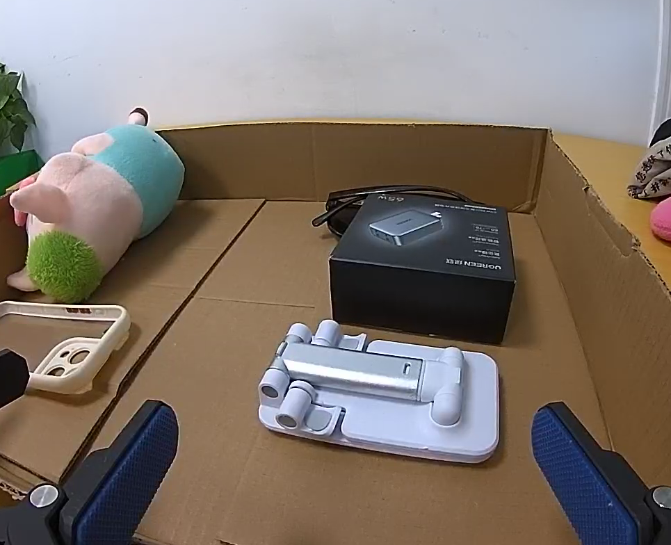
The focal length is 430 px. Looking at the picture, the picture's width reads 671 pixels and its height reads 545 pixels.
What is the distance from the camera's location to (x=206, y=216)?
0.405 meters

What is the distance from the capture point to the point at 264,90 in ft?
2.892

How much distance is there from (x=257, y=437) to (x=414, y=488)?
7.5 centimetres

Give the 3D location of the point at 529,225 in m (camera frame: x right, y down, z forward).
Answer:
(0.178, -0.044, 0.366)

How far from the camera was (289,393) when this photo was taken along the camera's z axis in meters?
0.183

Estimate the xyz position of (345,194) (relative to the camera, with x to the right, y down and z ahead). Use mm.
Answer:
(8, -66, 359)

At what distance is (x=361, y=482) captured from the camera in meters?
0.164

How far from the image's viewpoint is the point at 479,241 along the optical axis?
242 millimetres

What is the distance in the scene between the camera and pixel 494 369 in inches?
7.73

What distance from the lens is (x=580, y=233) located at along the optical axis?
0.245 m

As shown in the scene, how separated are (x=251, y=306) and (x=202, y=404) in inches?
3.47

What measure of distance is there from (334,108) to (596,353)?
0.798 m

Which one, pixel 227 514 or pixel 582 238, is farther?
pixel 582 238

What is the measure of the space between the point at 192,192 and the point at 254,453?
332 mm

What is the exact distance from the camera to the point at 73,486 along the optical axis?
6.7 centimetres

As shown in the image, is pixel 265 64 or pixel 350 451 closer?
pixel 350 451

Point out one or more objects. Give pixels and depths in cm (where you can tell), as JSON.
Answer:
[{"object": "black charger box", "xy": [424, 266], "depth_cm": 22.3}, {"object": "white phone stand", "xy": [382, 400], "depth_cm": 18.4}, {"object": "black sunglasses", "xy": [361, 204]}]

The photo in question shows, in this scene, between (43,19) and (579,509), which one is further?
(43,19)
